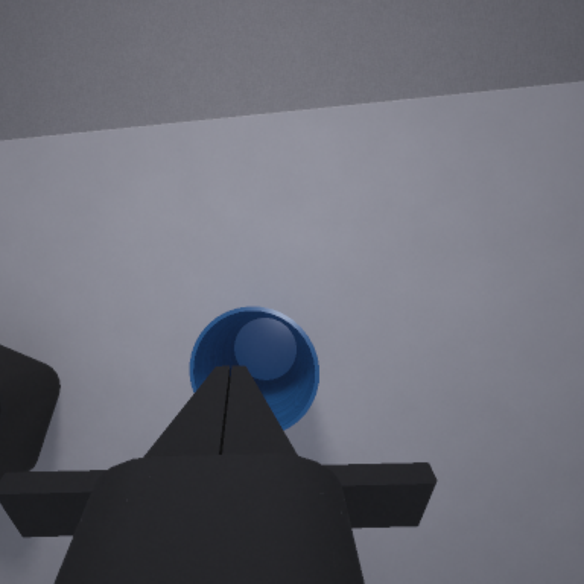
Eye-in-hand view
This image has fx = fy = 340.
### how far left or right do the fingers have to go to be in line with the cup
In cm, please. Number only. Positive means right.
+1.7

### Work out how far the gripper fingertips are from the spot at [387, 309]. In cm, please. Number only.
20.8

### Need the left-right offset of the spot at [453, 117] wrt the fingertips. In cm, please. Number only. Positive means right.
+18.5

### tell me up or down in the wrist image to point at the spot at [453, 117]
up

